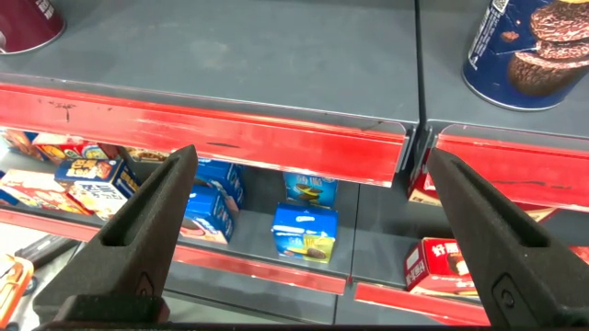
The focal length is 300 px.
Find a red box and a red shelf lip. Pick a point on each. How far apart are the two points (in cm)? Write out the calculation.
Red box: pixel (62, 147), depth ≈ 59.7 cm
Red shelf lip: pixel (291, 276), depth ≈ 55.6 cm
Difference across the image ≈ 51.5 cm
Depth difference = 59.7 − 55.6 = 4.1 cm
Straight-line distance = √(difference across the image² + depth difference²) = √(51.5² + 4.1²) = 51.7 cm
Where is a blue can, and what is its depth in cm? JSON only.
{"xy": [526, 64], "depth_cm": 16.7}
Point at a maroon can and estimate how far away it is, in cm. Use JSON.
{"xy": [31, 22], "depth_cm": 25.4}
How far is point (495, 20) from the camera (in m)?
0.168
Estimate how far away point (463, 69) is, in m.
0.207
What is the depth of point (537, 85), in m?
0.173
